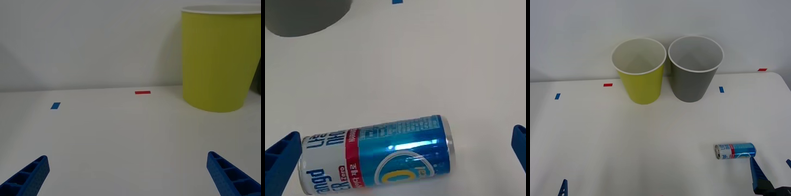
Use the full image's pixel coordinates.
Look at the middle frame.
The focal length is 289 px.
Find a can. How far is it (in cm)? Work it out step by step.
Pixel: (375, 164)
Edge pixels: (298, 168), (453, 143)
Apparent size = sqrt((453 - 298)^2 + (168 - 143)^2) = 157 px
Physical size ≈ 13.4 cm
Distance from the camera = focal length * physical size / apparent size = 289 * 13.4 / 157 = 24.7 cm
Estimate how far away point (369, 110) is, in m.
0.333
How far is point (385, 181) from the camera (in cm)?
24.8
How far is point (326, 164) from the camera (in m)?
0.241
